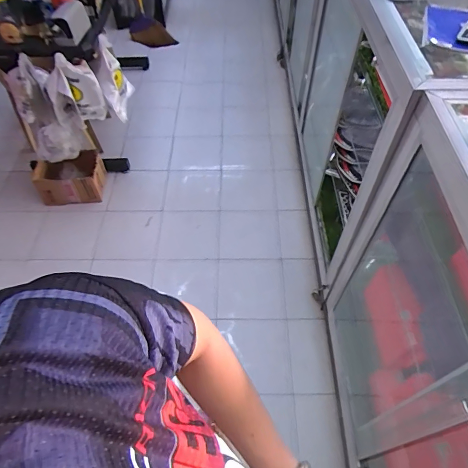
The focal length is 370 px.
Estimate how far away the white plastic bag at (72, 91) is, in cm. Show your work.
Edges: (55, 53), (84, 128)
Real span: about 34.9 cm
Span in pixels = sqrt((84 - 55)^2 + (128 - 53)^2) = 80 px
Depth = focal length * real span / span in pixels = 370 * 34.9 / 80 = 161.4 cm
